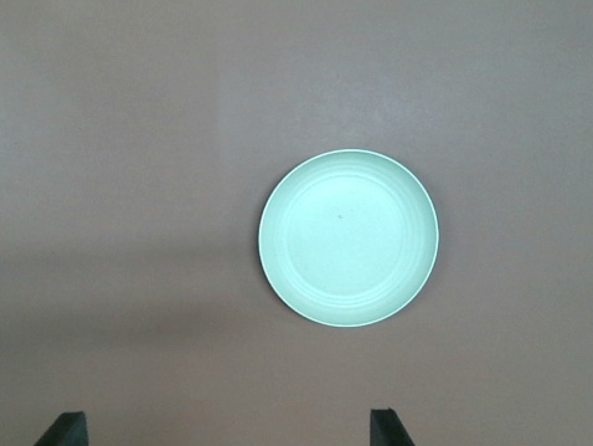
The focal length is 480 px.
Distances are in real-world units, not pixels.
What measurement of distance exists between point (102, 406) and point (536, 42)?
28.79 inches

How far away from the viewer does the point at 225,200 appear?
61.4 cm

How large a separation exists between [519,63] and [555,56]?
0.044 metres

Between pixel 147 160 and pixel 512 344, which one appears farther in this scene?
pixel 512 344

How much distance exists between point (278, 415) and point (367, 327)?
6.80 inches

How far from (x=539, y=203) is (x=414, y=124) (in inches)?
7.39

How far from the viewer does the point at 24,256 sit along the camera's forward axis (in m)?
0.609

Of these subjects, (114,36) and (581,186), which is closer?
(114,36)

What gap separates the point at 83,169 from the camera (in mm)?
602

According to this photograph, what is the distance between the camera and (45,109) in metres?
0.592

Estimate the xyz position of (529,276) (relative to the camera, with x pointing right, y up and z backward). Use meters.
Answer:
(0.300, -0.070, -0.639)

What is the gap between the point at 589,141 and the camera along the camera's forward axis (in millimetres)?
625

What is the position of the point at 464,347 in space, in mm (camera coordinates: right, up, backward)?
(222, -165, -646)

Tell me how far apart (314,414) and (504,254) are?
0.328 meters

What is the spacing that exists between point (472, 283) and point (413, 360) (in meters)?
0.127

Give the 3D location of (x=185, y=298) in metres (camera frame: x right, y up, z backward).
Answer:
(-0.147, -0.100, -0.624)

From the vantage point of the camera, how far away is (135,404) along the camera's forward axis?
2.086 feet

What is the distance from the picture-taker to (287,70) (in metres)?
0.601

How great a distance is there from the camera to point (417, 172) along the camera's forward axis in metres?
0.620

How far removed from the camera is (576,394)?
0.659 m
